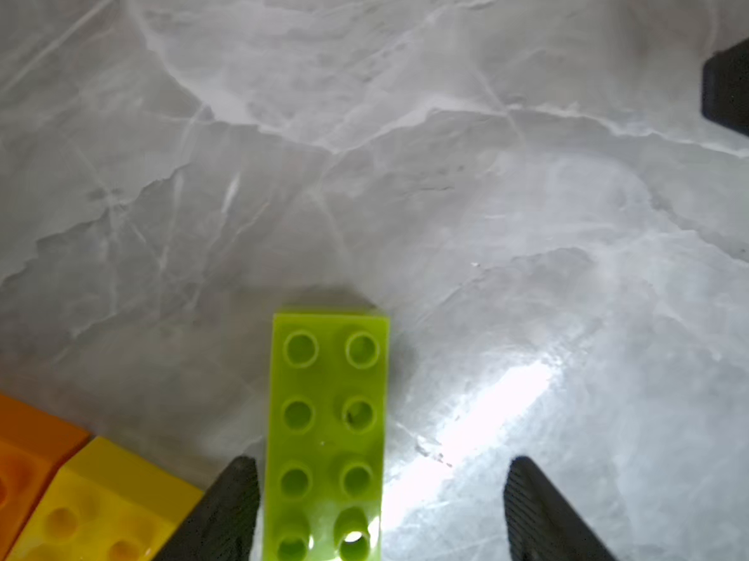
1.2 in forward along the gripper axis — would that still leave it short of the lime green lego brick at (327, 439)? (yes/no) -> No.
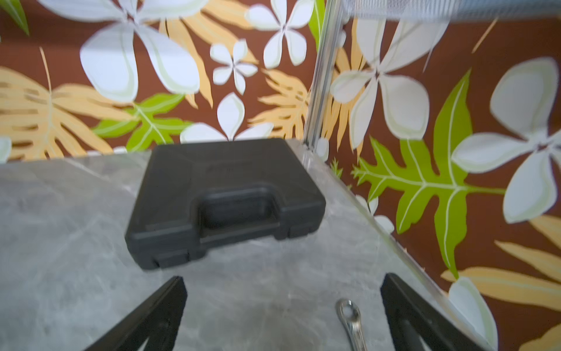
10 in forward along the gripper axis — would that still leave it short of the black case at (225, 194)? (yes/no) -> No.
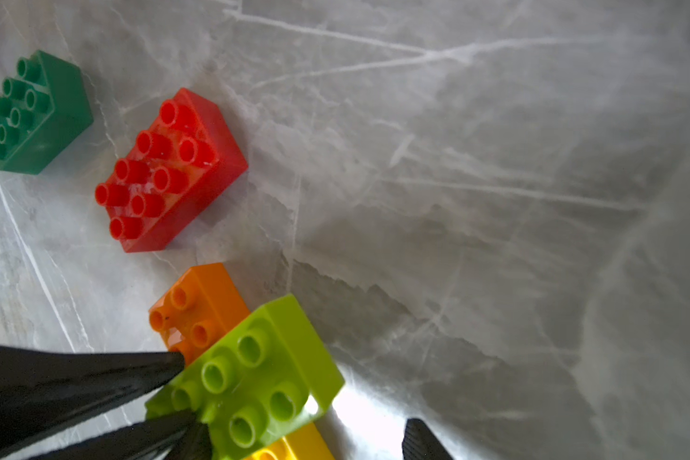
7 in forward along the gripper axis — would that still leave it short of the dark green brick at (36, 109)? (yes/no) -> No.
